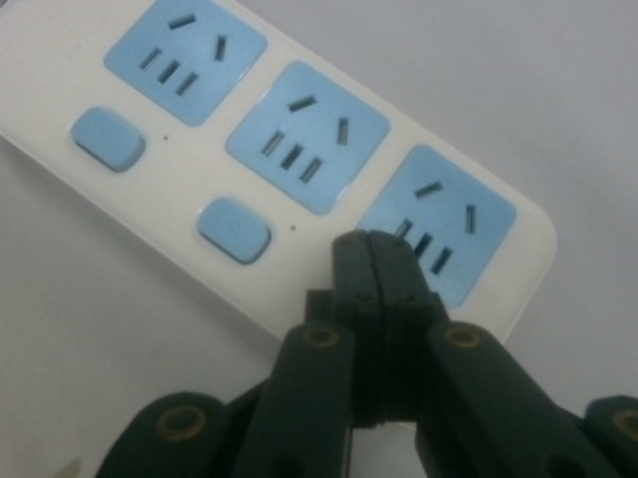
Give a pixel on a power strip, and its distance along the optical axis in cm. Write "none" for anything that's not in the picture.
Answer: x=106, y=150, 11.4 centimeters
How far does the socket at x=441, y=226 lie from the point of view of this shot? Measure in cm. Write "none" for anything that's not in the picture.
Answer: 11.5 centimeters
